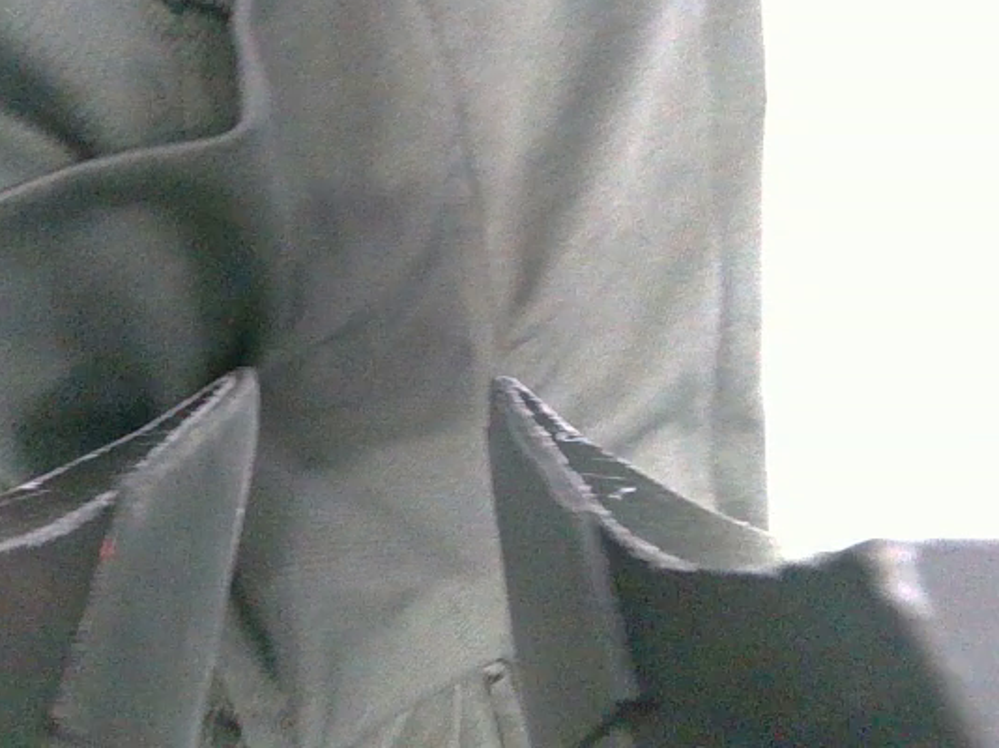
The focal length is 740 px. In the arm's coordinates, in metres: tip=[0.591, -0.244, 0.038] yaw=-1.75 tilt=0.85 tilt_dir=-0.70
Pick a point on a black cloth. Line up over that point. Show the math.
Black cloth: pixel (165, 120)
Where the gripper would land: (340, 375)
Error right in the picture ≈ -0.036 m
Error up in the picture ≈ 0.052 m
Picture right, in the arm's axes = (cos(yaw), sin(yaw)) = (cos(-1.75), sin(-1.75)) = (-0.178, -0.984)
Picture up, in the arm's axes = (-sin(yaw), cos(yaw)) = (0.984, -0.178)
Move = error right × picture right + error up × picture up = -0.036 × (-0.178, -0.984) + 0.052 × (0.984, -0.178) = (0.058, 0.026) m
New position = tip + move = (0.591, -0.244) + (0.058, 0.026) = (0.649, -0.218) m
Distance to move = √(0.058² + 0.026²) = 0.064 m
Lined up already (within 0.02 m)? 0.064 ≥ 0.02, so no
